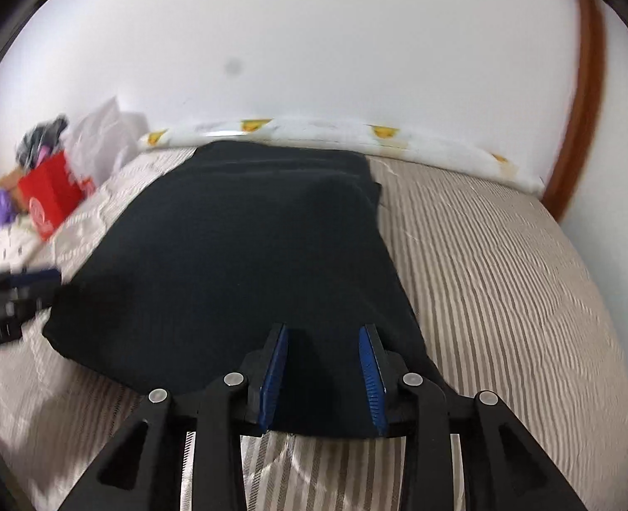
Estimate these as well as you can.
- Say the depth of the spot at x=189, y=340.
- About 12 centimeters from the camera.
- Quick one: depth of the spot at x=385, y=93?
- Approximately 38 centimeters.
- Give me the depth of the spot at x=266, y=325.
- I'd estimate 13 centimeters.
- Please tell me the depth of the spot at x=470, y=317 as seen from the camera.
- Roughly 18 centimeters.
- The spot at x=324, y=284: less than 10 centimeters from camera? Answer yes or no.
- No.
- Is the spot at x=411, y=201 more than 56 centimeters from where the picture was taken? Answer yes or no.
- No.
